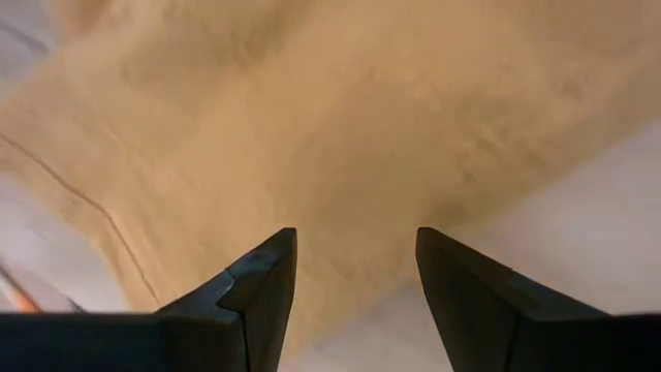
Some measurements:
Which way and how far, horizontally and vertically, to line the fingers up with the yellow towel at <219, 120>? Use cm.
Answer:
5.2 centimeters to the left and 3.5 centimeters up.
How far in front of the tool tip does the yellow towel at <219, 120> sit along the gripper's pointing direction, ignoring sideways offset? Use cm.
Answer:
2.9 centimeters.
